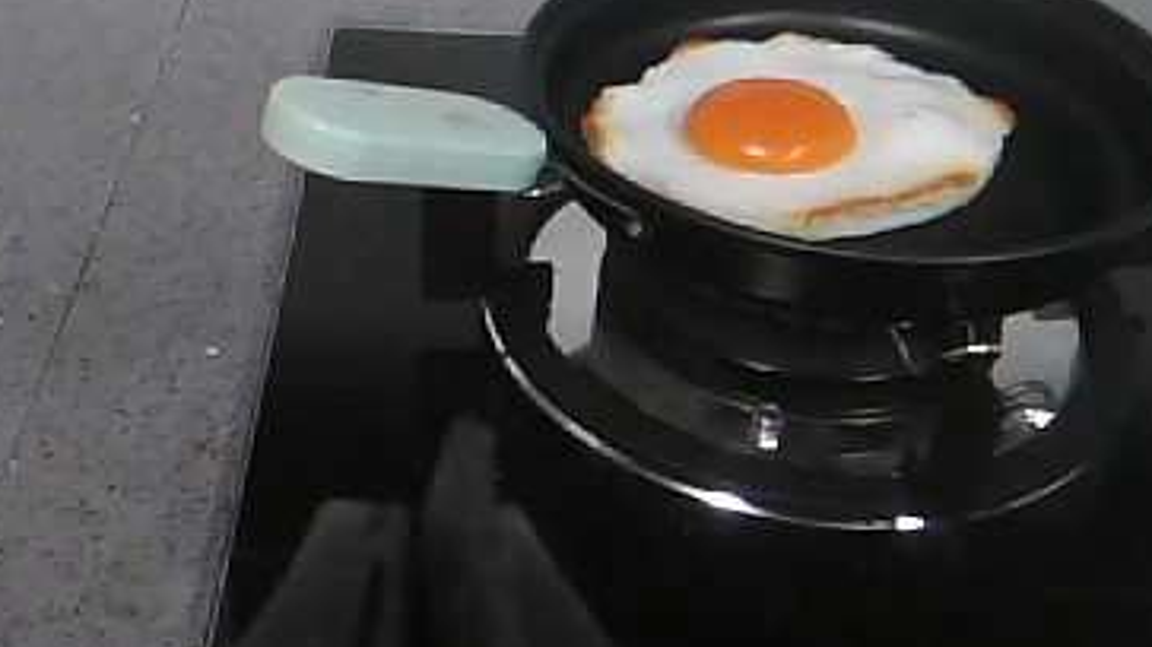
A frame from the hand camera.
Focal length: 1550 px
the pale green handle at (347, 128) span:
61 mm
